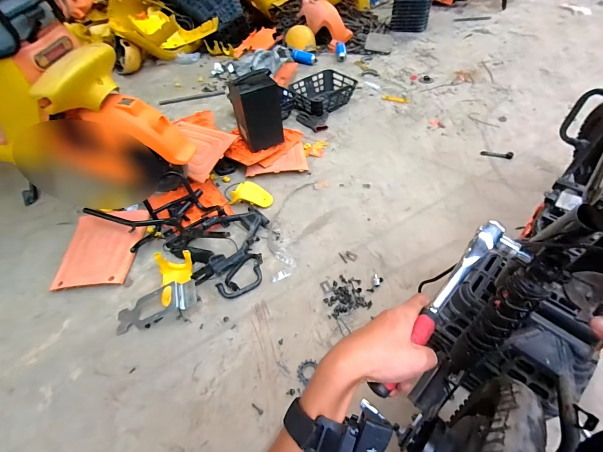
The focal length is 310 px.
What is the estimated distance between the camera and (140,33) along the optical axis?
196.7 centimetres

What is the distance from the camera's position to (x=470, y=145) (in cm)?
140.4

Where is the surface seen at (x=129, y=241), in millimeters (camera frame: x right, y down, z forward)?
(-602, 53, 1102)

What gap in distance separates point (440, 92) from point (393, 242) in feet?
3.557

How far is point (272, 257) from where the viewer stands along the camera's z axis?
1.057m

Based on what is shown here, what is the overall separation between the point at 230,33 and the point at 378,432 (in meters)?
2.450

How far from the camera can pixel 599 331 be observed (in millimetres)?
311

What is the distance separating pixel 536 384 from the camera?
62.9cm

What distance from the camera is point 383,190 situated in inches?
48.67

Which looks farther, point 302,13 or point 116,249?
point 302,13

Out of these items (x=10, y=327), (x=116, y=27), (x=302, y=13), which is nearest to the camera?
(x=10, y=327)

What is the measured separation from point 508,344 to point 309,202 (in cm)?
81.4

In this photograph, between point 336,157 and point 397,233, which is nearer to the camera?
point 397,233

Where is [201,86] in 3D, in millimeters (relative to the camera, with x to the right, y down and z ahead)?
(-606, -849, 1908)

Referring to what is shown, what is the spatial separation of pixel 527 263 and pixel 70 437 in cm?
96.2

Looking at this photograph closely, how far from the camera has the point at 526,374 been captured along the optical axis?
0.632m

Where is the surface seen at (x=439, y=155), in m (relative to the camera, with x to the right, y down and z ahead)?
(0.600, -0.306, 1.367)

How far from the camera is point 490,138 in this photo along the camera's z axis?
138.6 centimetres

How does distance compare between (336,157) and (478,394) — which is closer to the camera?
(478,394)

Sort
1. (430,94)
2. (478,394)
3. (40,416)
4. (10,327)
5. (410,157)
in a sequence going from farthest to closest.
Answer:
1. (430,94)
2. (410,157)
3. (10,327)
4. (40,416)
5. (478,394)

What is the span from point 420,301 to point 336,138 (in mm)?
1237

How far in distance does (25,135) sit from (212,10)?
5.077ft

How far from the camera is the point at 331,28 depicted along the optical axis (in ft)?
6.861
